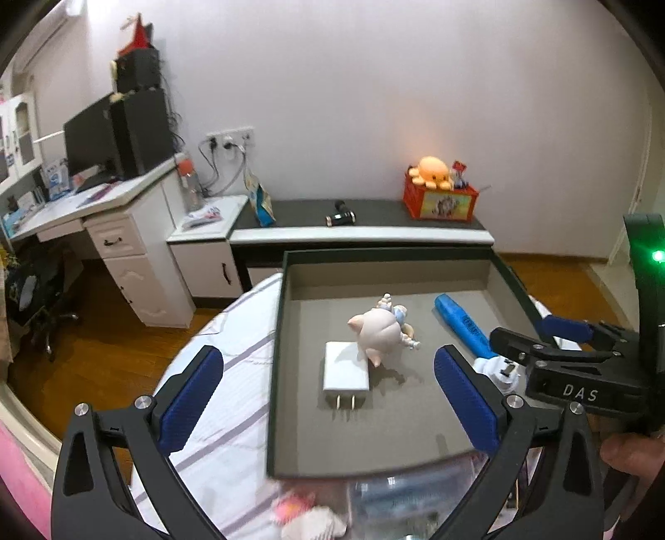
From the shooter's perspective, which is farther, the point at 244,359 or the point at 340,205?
the point at 340,205

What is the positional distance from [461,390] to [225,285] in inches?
45.81

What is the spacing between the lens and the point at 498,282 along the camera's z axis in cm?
28.1

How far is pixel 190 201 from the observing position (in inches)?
42.69

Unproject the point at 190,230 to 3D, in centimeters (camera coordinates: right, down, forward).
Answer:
(-58.2, -18.3, 98.0)

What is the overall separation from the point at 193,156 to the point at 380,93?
942 millimetres

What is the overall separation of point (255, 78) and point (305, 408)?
1.205 meters

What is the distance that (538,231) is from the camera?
1354 mm

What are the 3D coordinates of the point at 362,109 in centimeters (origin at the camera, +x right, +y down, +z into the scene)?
(16.2, -73.2, 96.7)

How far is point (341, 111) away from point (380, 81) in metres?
0.234

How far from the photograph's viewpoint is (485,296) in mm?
302

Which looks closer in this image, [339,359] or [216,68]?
[339,359]

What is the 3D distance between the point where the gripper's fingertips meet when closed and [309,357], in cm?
12.6

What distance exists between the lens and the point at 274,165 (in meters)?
1.133

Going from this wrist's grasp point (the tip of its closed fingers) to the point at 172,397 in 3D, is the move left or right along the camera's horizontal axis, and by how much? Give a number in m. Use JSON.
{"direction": "left", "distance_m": 0.051}

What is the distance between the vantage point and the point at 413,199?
3.588 feet

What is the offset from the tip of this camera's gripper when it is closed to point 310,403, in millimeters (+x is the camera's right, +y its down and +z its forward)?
(-14, 81, 76)

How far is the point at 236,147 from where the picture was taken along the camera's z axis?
1055mm

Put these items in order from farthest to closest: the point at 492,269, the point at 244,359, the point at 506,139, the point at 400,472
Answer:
the point at 506,139 > the point at 492,269 > the point at 244,359 > the point at 400,472

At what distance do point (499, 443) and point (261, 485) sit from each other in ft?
0.607

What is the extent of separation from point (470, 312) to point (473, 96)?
120.9 centimetres

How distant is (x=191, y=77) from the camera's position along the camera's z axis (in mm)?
799

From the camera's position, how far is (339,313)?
0.289 m

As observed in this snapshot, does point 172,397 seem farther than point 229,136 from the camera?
No

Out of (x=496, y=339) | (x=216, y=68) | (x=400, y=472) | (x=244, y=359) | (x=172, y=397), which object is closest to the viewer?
(x=172, y=397)

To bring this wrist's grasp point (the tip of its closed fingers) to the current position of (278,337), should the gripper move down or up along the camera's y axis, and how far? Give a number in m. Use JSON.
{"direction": "down", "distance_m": 0.020}

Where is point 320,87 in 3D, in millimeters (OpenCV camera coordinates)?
(-27, -807, 899)
